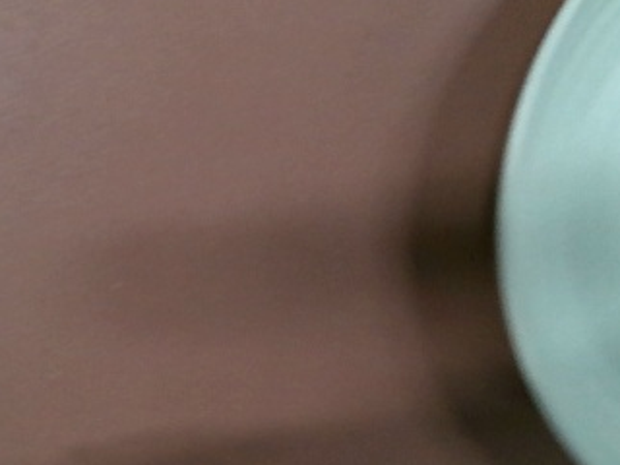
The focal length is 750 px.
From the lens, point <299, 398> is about 215 mm away.
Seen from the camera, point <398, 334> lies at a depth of 217 mm.
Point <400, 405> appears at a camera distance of 219 mm.
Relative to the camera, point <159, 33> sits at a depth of 200 mm.
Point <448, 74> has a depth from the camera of 212 mm.
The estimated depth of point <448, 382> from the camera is 221 mm.
